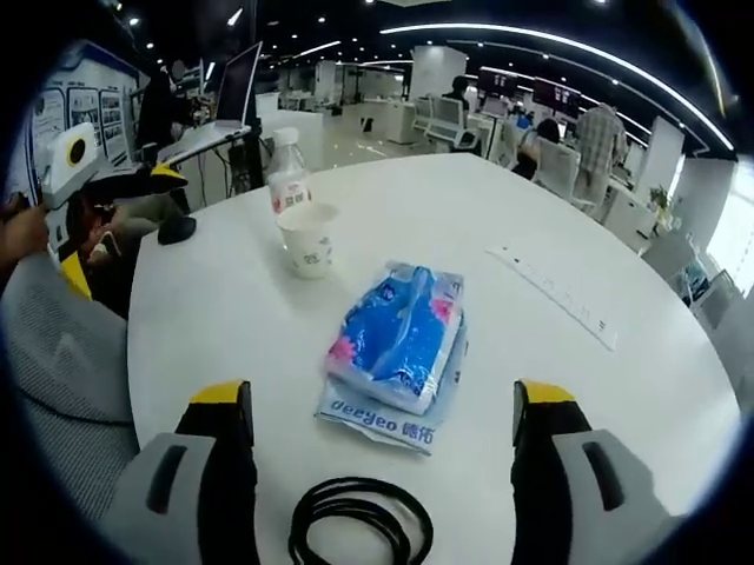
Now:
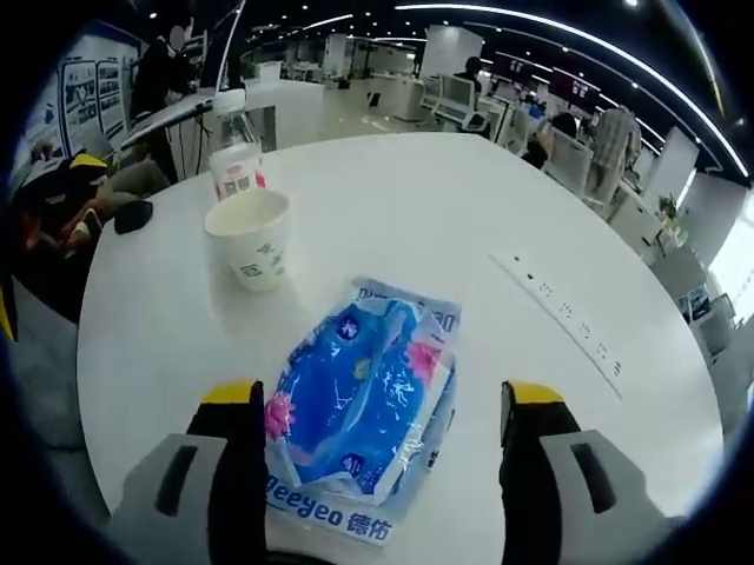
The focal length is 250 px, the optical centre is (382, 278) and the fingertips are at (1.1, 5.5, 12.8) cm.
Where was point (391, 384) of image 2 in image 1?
[421, 325]
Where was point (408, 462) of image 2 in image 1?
[440, 379]
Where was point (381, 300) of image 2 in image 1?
[409, 269]
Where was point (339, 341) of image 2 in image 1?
[382, 302]
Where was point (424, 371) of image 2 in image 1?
[443, 317]
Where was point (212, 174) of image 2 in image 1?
[271, 192]
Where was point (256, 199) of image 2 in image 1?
[313, 207]
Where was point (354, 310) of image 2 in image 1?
[389, 280]
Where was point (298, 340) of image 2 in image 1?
[350, 307]
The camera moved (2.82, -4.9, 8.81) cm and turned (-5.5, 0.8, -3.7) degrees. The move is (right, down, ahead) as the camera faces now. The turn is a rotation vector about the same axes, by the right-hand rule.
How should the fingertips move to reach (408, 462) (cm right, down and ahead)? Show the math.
Match in image 1: (440, 379)
Lens distortion: too large to triangulate
Depth ≈ 13.3 cm
Right of the camera ≈ 1.7 cm
Down from the camera ≈ 12.3 cm
From the fingertips = (right, down, depth) - fingertips = (1.7, 12.3, 13.3) - (1.1, 5.5, 12.8) = (0.6, 6.8, 0.5) cm
If I closed now, would that point be between the fingertips? no
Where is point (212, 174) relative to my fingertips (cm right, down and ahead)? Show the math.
Match in image 1: (271, 192)
Lens distortion: too large to triangulate
Depth ≈ 18.6 cm
Right of the camera ≈ -16.5 cm
Down from the camera ≈ -10.1 cm
From the fingertips = (right, down, depth) - fingertips = (-16.5, -10.1, 18.6) - (1.1, 5.5, 12.8) = (-17.6, -15.6, 5.8) cm
If I closed now, would that point be between the fingertips? no
